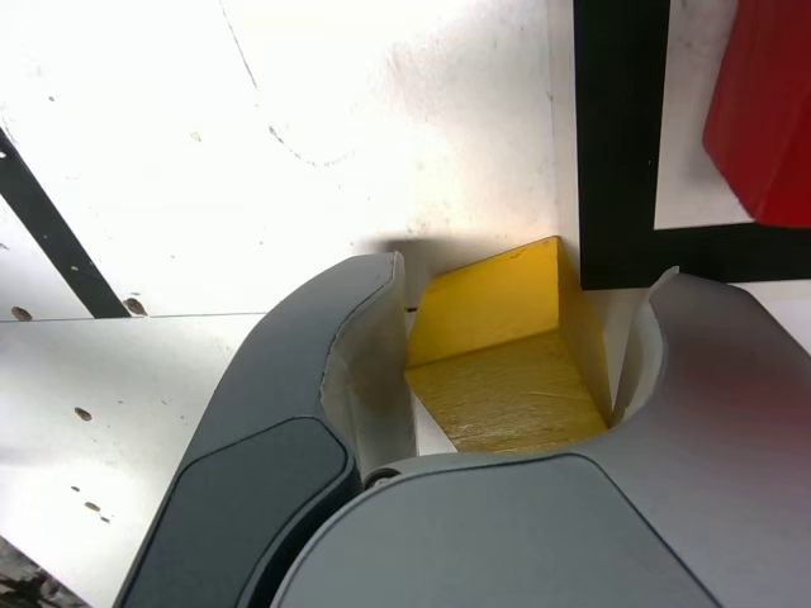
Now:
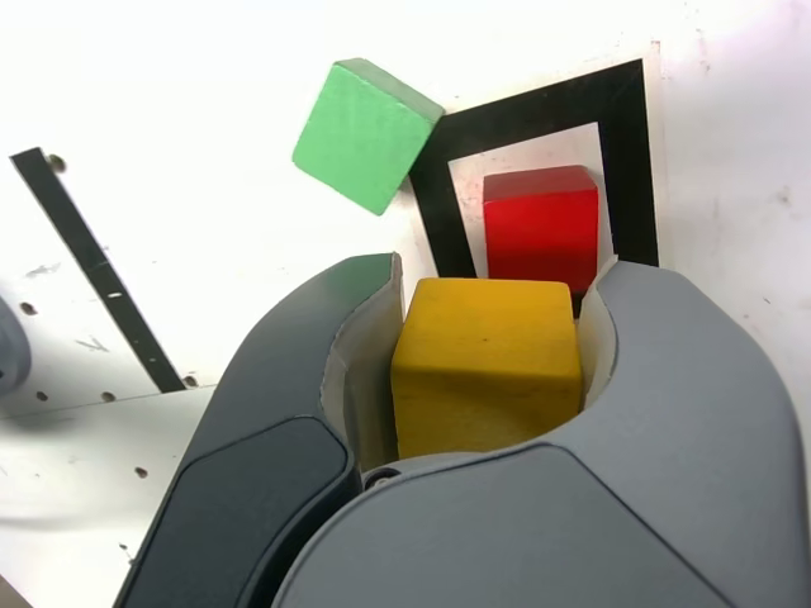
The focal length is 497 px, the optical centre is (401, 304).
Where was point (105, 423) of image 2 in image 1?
[24, 350]
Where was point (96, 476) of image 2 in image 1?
[28, 411]
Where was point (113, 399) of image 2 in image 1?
[29, 318]
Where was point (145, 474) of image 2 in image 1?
[88, 416]
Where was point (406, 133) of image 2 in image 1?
out of view
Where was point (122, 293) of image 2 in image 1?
[10, 154]
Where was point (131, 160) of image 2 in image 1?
out of view
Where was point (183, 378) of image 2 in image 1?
[123, 300]
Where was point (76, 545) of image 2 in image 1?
[20, 479]
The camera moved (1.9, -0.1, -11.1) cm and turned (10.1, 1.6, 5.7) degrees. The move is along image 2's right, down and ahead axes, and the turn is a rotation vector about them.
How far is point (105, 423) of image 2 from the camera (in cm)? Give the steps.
In image 1: (24, 350)
Lens distortion: small
Corrected for the turn = (24, 350) rotated by (-10.1, -1.6, -5.7) degrees = (-3, 484)
Disparity in x = -3 - 105 = -108 px
Pixels from centre = -3 - 401 = -404 px
Depth = (focal length * move right - pixels from centre * move ahead) / disparity = (497 * 1.9 - (-404) * (-11.1)) / (-108) = (944.3 - 4484.4) / (-108) = -3540.1 / (-108) = 32.8 cm
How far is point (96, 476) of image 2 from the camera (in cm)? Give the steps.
In image 1: (28, 411)
Lens distortion: small
Corrected for the turn = (28, 411) rotated by (-10.1, -1.6, -5.7) degrees = (-1, 552)
Disparity in x = -1 - 96 = -97 px
Pixels from centre = -1 - 401 = -402 px
Depth = (focal length * move right - pixels from centre * move ahead) / disparity = (497 * 1.9 - (-402) * (-11.1)) / (-97) = (944.3 - 4462.2) / (-97) = -3517.9 / (-97) = 36.3 cm
